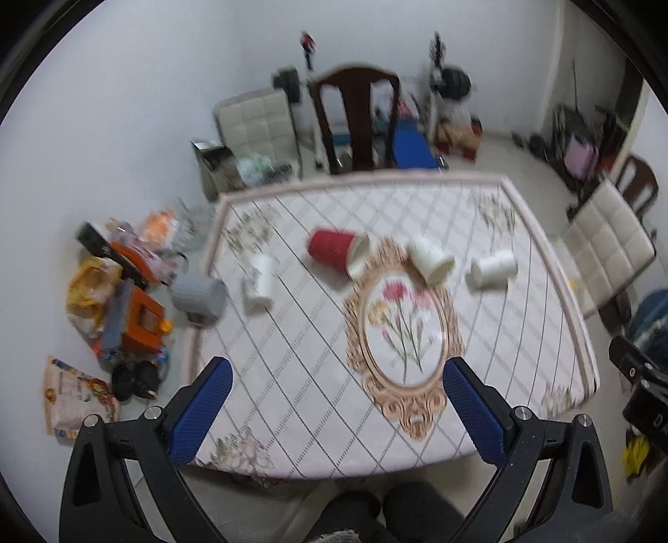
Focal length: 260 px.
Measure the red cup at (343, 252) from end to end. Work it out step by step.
Real size ≈ 12.9 cm
Opposite edges: (307, 241), (366, 259)
Size in the image = √((366 − 307)² + (259 − 241)²) = 62 px
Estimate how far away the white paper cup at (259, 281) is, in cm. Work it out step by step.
Real size ≈ 10.2 cm
Opposite edges: (257, 305), (263, 254)
Size in the image = √((263 − 257)² + (305 − 254)²) = 51 px
Depth = focal length × real size / size in the image = 260 × 10.2 / 51 = 52.0 cm
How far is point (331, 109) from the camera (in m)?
1.988
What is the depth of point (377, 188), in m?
0.668
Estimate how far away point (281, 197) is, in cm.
68.4
